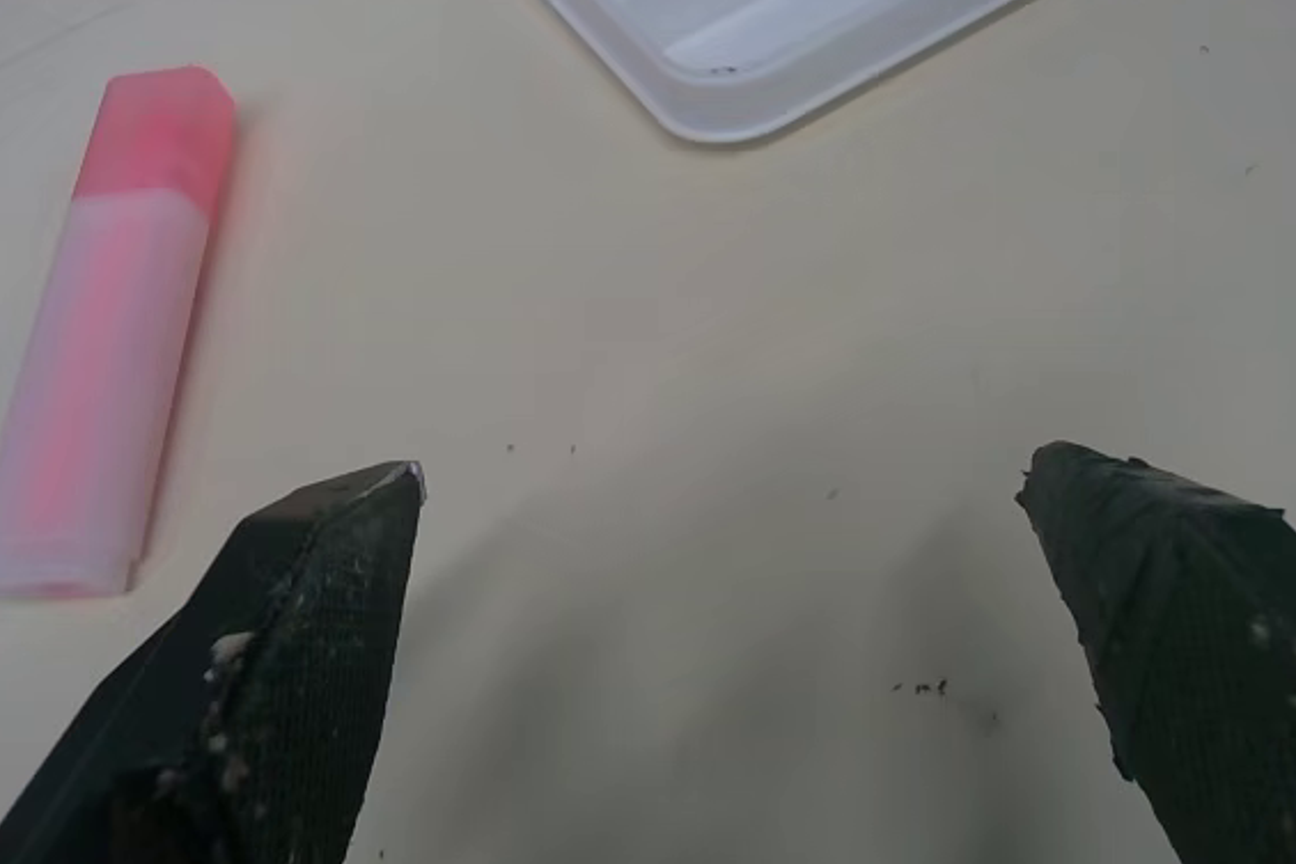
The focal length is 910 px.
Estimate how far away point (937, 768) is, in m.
0.121
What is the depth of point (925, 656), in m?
0.129
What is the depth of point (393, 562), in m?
0.092
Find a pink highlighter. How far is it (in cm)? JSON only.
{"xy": [69, 493], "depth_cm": 15.3}
